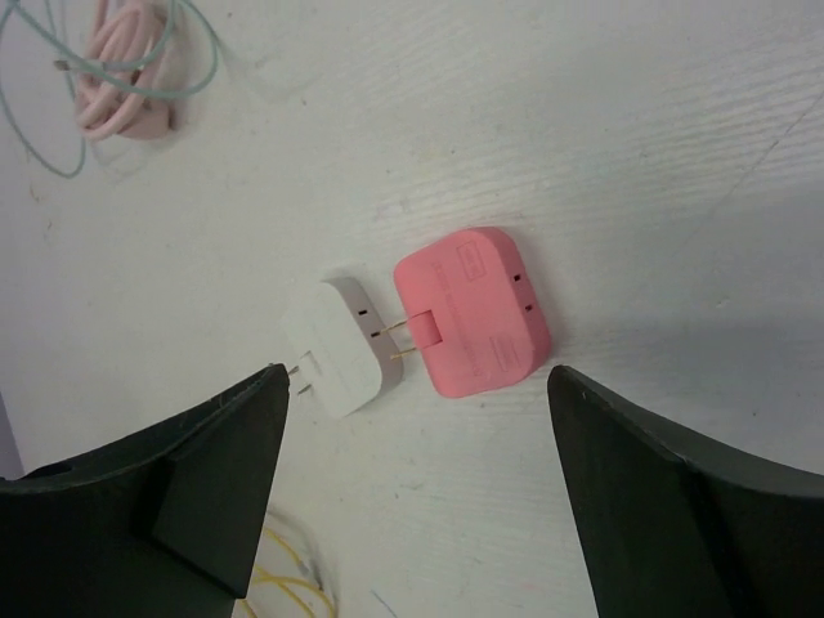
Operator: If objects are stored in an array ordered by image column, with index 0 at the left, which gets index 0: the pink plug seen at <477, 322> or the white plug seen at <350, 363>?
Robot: The white plug.
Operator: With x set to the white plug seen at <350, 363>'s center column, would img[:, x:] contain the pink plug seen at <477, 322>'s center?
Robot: Yes.
